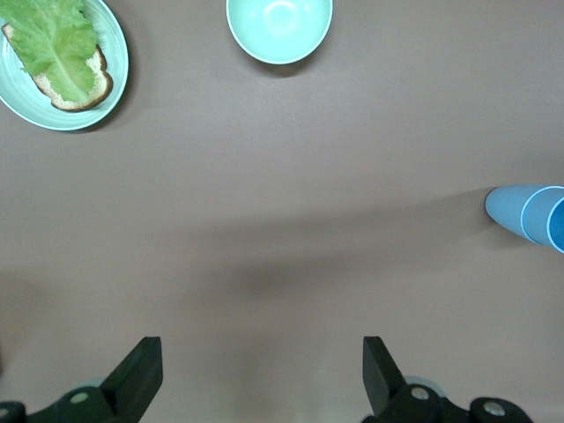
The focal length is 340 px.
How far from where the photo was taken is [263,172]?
0.517 metres

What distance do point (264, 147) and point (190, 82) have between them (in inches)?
5.52

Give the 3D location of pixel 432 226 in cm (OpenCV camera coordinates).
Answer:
(23.3, 1.7, 53.8)

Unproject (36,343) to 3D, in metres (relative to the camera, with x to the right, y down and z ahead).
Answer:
(-0.420, 0.217, 0.573)

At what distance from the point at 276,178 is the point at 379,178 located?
15.7 cm

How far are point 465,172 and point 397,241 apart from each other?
14.8 cm

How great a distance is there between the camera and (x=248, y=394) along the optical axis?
0.598 metres

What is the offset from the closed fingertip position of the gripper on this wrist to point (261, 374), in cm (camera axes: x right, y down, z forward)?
(-3.0, 21.3, 42.6)

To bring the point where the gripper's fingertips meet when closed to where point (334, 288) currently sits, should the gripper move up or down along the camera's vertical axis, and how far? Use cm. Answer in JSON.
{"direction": "down", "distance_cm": 5.7}

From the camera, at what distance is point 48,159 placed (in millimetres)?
509

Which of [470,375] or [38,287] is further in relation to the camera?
[470,375]

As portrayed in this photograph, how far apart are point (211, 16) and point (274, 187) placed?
10.02 inches

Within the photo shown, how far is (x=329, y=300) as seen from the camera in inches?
22.14

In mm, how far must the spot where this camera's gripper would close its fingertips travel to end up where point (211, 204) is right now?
384

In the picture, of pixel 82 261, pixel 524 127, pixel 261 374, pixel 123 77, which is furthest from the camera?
pixel 261 374

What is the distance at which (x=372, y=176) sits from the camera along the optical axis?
52.0cm

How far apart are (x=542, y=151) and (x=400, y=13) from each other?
298 millimetres

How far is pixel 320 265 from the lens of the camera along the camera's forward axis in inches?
21.63

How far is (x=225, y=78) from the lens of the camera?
19.22 inches

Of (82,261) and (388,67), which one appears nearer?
(388,67)

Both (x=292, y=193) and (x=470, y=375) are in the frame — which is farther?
(x=470, y=375)

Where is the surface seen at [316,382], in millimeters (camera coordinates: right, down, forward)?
(56, 292, 595)

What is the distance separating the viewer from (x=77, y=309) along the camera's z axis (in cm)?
56.1

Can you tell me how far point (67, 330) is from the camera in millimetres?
569

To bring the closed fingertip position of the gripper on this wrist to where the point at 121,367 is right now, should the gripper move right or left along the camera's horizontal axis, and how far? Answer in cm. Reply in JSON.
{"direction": "left", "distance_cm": 4.9}

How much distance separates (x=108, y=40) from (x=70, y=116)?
12.1 centimetres

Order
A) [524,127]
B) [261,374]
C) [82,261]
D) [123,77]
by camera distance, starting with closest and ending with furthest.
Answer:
[123,77], [524,127], [82,261], [261,374]
